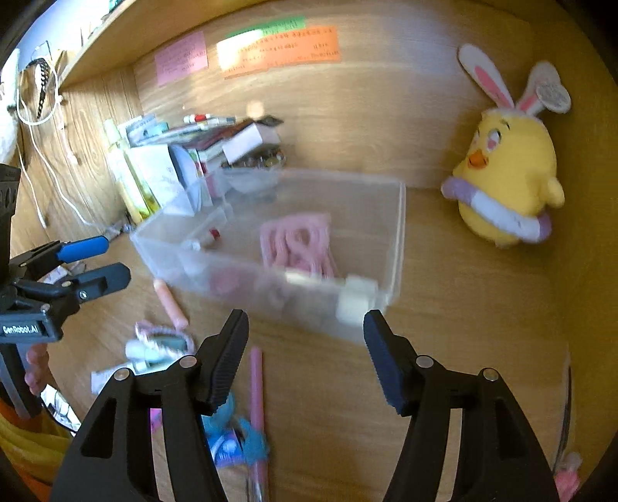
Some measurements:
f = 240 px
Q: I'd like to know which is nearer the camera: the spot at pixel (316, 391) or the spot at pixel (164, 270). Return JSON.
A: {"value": "spot at pixel (316, 391)"}
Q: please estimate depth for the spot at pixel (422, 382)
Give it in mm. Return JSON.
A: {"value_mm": 63}
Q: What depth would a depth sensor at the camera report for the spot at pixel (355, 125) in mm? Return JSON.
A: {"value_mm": 331}
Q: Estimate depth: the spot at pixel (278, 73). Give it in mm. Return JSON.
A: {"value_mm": 302}
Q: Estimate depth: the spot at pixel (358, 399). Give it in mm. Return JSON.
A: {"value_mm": 149}
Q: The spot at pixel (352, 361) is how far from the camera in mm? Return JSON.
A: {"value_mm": 173}
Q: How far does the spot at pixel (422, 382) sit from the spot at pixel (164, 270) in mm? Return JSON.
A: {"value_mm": 254}
